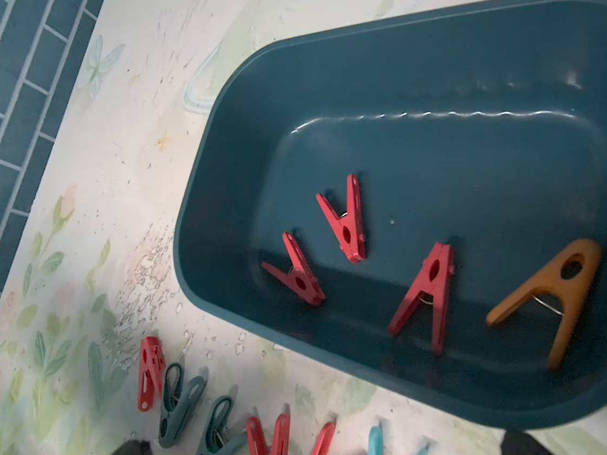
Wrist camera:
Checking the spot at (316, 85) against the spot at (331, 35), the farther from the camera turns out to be the spot at (316, 85).
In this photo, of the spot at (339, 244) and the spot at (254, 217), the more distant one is the spot at (254, 217).
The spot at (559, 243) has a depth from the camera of 17.9 cm.
